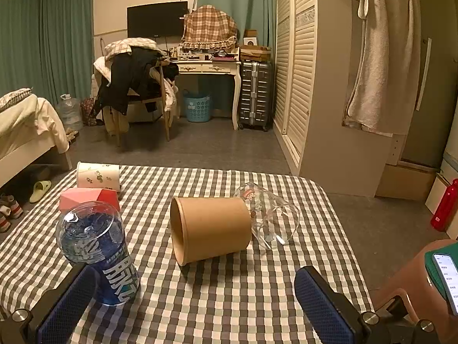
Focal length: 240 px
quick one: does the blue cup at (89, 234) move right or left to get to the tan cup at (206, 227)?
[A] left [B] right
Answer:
[B]
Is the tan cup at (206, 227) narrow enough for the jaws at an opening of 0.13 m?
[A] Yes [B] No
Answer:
[A]
